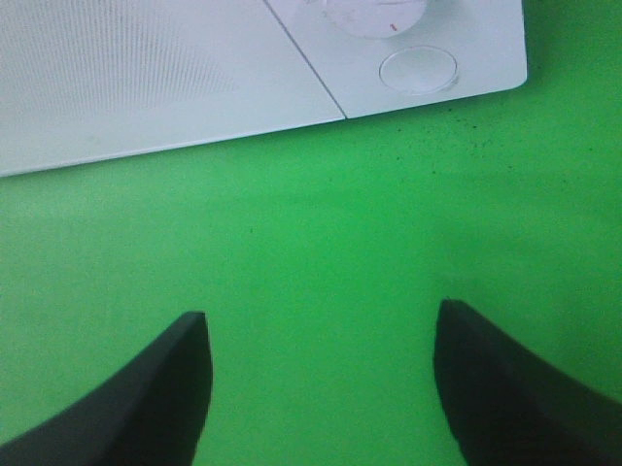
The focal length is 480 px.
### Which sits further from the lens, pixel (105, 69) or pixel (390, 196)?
pixel (390, 196)

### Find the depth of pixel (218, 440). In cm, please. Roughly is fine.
about 25 centimetres

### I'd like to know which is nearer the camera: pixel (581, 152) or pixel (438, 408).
pixel (438, 408)

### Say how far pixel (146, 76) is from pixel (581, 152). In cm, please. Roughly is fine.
about 20 centimetres

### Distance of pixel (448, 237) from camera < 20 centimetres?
no

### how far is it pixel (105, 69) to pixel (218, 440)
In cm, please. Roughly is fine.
about 19 centimetres

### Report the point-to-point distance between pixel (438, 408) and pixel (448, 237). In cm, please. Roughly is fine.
about 14 centimetres

